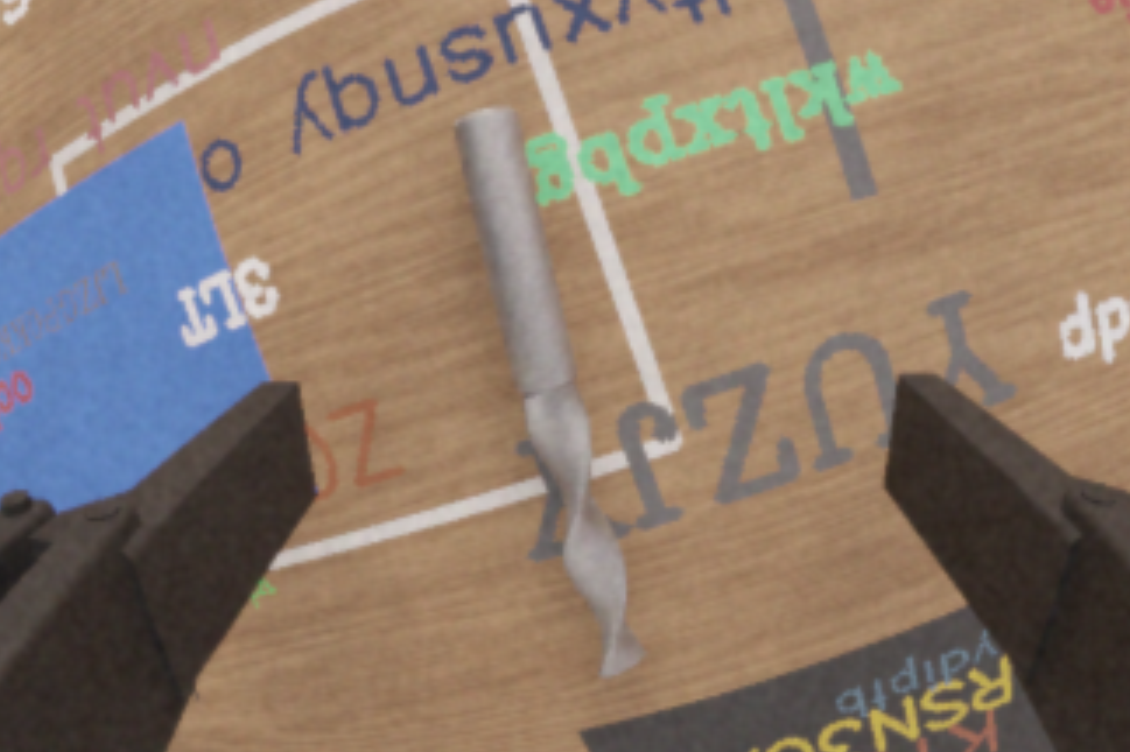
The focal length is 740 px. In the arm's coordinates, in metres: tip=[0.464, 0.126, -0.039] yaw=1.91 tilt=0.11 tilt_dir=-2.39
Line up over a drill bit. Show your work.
Drill bit: at (544, 362)
Going straight down, the gripper lands at: (603, 412)
Gap right in the image ≈ -0.010 m
Gap up in the image ≈ 0.013 m
Image right, in the arm's axes = (cos(yaw), sin(yaw)) = (cos(1.91), sin(1.91)) = (-0.333, 0.943)
Image up, in the arm's axes = (-sin(yaw), cos(yaw)) = (-0.943, -0.333)
Move = gap right * image right + gap up * image up = -0.010 * (-0.333, 0.943) + 0.013 * (-0.943, -0.333) = (-0.009, -0.014) m
Goal = tip + move = (0.464, 0.126) + (-0.009, -0.014) = (0.455, 0.112) m
Distance to move = sqrt((-0.009)^2 + (-0.014)^2) = 0.017 m
Lined up to begin with (within 0.02 m)? 0.017 < 0.02, so yes
